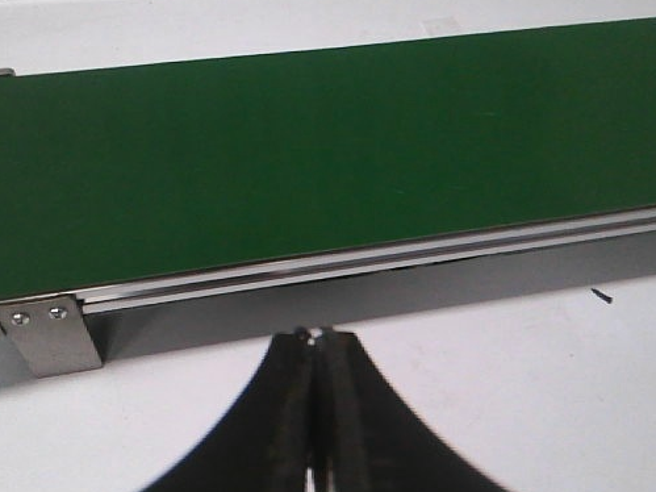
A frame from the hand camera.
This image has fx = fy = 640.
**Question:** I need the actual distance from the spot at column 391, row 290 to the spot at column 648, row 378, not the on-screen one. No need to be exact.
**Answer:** about 6 inches

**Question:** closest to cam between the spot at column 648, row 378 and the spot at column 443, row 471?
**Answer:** the spot at column 443, row 471

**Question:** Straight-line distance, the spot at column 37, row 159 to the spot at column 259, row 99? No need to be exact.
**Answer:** about 5 inches

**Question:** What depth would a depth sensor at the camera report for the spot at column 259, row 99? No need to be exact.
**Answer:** about 14 inches

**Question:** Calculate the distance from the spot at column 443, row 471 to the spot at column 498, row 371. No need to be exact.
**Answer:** about 11 inches

